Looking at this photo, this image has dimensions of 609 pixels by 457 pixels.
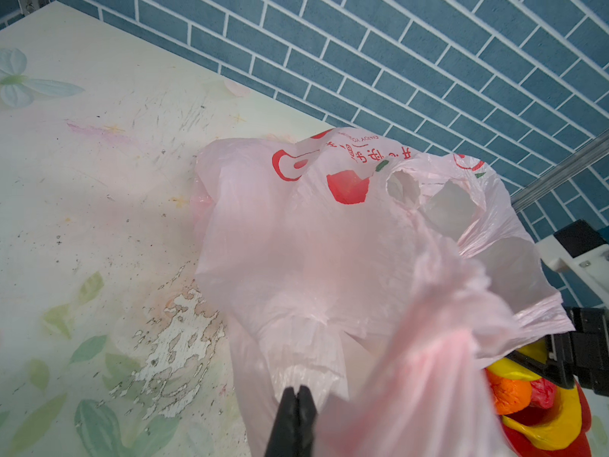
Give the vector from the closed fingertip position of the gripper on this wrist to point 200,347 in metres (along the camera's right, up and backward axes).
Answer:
(-0.100, -0.054, -0.150)

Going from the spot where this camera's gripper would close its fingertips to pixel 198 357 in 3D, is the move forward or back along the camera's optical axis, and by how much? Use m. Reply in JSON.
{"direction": "forward", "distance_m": 0.145}

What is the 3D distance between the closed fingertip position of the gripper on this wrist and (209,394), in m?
0.18

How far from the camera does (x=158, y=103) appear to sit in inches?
16.44

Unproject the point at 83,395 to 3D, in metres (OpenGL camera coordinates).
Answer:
(-0.176, -0.124, -0.190)

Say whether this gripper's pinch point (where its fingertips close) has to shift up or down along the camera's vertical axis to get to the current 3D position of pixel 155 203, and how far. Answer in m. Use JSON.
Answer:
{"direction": "up", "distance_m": 0.085}

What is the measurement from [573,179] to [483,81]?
1.430 feet

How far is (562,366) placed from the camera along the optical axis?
0.22m

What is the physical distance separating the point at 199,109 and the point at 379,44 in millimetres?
379

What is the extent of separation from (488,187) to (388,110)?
45.7cm

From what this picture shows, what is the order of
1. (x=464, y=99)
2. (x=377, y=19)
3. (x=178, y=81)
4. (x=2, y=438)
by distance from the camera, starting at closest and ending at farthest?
(x=2, y=438)
(x=178, y=81)
(x=377, y=19)
(x=464, y=99)

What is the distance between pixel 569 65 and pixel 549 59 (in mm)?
51

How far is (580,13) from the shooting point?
52.1cm

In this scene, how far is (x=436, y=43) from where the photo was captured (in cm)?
54.7

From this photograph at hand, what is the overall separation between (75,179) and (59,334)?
16.7cm

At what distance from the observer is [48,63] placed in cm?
36.9

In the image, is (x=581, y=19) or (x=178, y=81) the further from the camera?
(x=581, y=19)

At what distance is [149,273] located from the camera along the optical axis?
0.859 ft

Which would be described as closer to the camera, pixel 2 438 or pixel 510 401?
pixel 2 438

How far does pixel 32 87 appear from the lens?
33.4 centimetres

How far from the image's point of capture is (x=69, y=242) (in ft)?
0.81

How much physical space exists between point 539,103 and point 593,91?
10.6 cm

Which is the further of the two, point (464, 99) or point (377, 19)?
point (464, 99)

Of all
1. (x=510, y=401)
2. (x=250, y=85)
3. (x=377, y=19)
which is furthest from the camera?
(x=250, y=85)

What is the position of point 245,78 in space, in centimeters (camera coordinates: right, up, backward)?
(-13.2, 30.6, -57.8)

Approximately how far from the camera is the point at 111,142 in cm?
33.6

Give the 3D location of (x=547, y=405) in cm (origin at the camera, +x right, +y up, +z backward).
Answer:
(29.9, -20.4, -31.2)
